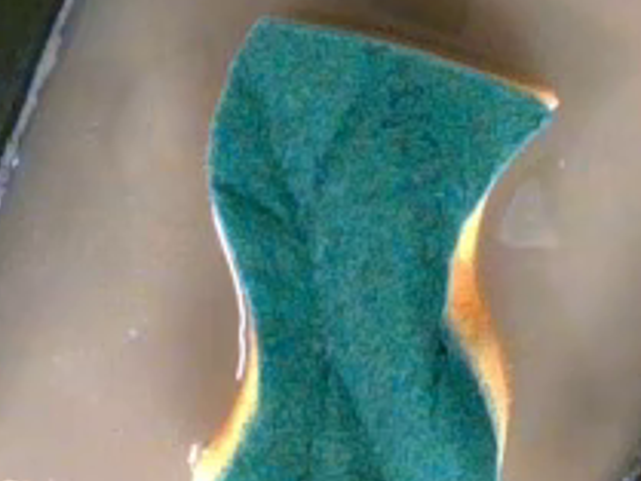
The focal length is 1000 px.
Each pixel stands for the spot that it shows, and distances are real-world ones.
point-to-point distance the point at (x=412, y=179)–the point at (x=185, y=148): 63 mm
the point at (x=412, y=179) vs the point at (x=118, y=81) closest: The point at (x=412, y=179)
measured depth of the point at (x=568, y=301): 247 mm
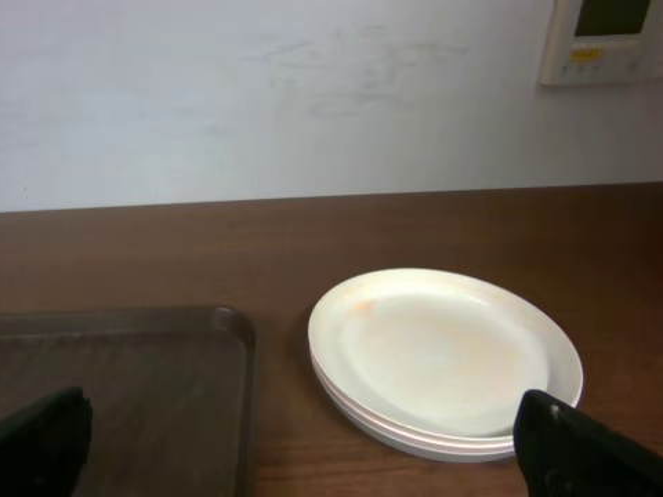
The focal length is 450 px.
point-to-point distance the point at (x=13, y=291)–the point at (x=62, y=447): 435 mm
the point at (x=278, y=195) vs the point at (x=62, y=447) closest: The point at (x=62, y=447)
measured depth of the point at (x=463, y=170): 639 mm
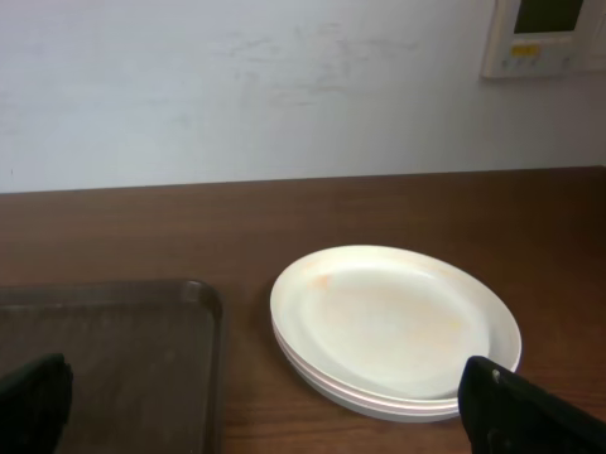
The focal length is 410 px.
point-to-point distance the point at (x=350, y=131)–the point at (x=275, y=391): 418 mm
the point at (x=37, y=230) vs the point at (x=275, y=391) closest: The point at (x=275, y=391)
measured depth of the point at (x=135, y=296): 371 mm
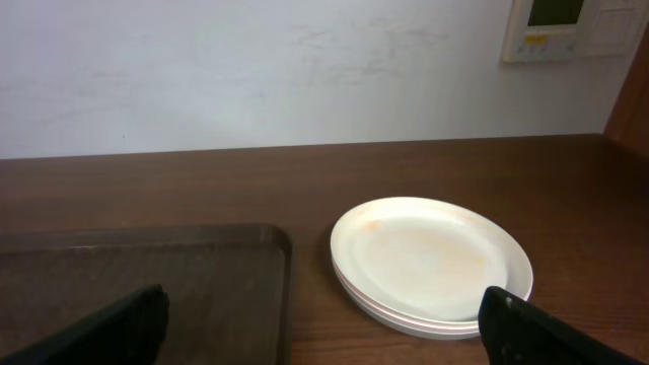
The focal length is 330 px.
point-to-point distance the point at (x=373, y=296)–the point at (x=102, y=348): 264 mm
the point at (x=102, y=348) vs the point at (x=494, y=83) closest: The point at (x=102, y=348)
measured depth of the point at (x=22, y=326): 291 mm
